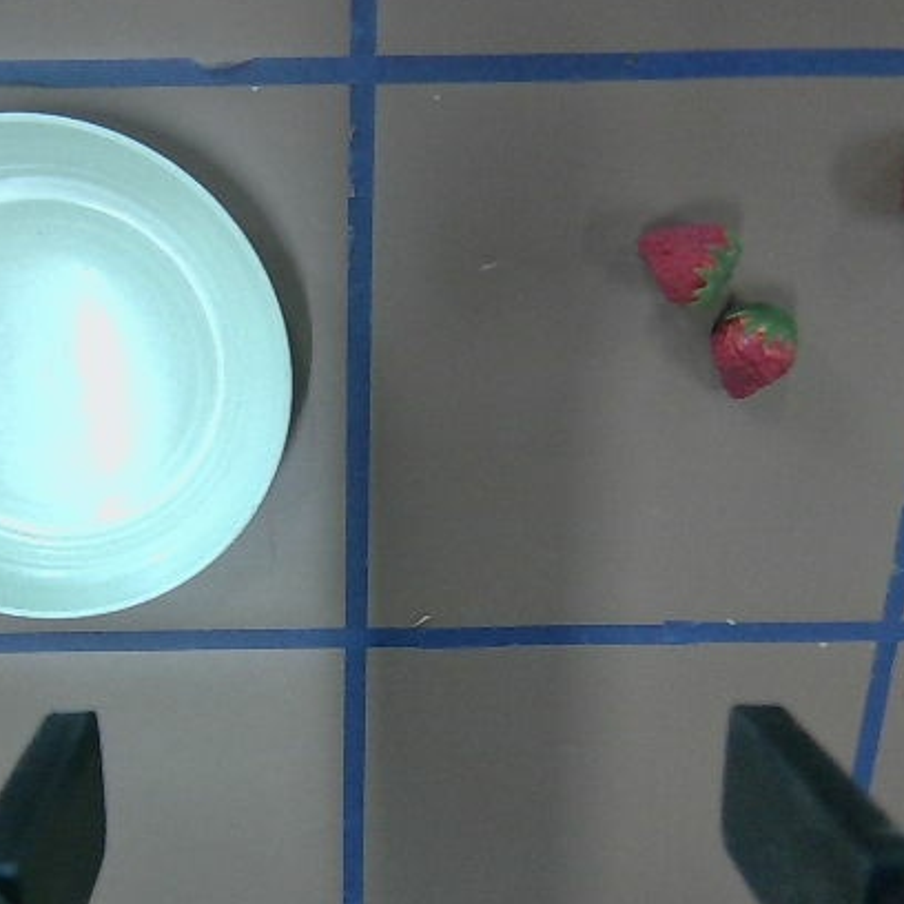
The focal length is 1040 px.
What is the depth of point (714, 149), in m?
0.398
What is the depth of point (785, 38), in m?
0.386
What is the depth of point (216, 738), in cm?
47.9
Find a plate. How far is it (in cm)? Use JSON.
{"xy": [36, 348], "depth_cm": 41.3}
